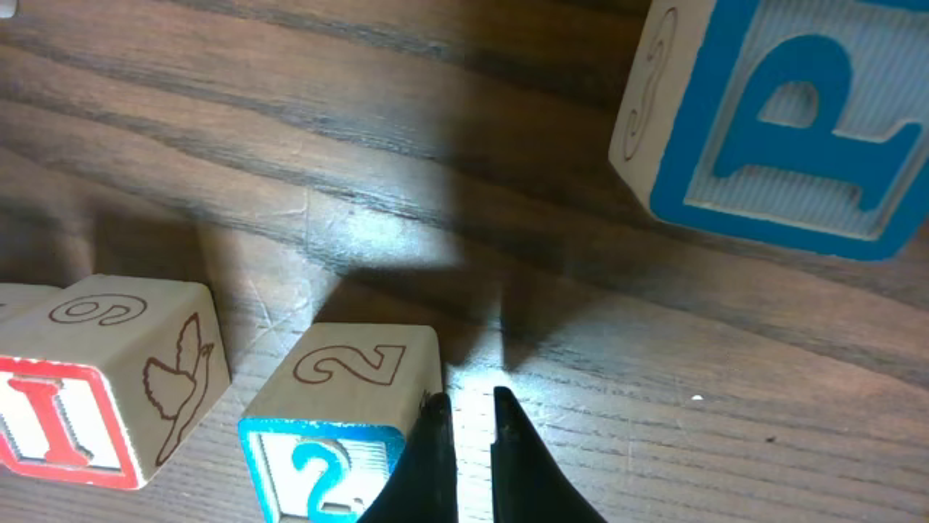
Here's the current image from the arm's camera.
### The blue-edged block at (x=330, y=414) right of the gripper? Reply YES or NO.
NO

